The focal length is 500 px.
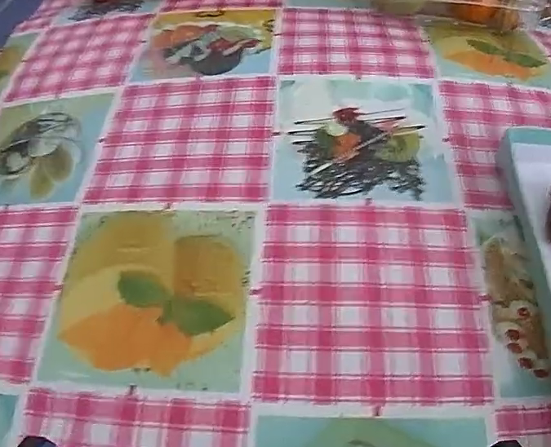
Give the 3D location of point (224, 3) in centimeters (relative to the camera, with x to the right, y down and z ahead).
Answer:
(-4.9, -22.4, 47.2)

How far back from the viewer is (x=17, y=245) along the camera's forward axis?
300 millimetres

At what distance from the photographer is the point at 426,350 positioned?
245 mm

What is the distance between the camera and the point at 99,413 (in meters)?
0.230

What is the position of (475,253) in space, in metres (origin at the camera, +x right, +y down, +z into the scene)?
(0.118, 0.015, 0.279)

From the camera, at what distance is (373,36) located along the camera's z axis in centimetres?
40.9

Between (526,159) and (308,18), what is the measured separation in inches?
9.25

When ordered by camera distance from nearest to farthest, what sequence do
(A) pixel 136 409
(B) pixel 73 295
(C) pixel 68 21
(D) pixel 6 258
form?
(A) pixel 136 409, (B) pixel 73 295, (D) pixel 6 258, (C) pixel 68 21

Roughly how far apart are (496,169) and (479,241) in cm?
6.8

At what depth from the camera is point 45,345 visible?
0.837 feet

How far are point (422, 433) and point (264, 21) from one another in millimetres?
366

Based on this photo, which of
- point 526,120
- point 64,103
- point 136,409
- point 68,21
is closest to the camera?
point 136,409

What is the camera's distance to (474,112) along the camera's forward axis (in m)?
0.350

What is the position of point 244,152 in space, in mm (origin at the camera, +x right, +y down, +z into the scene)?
(-21, -48, 336)

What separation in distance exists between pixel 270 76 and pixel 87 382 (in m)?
0.259

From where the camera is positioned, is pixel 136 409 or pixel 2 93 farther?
pixel 2 93

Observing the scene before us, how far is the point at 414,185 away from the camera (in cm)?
31.1

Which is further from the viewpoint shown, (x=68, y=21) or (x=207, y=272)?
(x=68, y=21)

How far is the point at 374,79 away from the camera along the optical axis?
37.1cm

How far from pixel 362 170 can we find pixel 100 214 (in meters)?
0.170

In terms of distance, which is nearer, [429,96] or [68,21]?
[429,96]

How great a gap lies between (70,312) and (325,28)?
0.317m

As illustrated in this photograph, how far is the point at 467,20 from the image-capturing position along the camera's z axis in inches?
17.13
